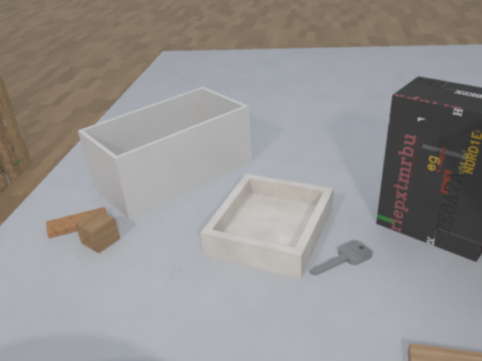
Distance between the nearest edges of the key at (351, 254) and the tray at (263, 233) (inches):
0.2
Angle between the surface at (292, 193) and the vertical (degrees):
0
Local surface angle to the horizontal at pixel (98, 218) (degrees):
0
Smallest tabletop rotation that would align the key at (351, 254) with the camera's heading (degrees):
62
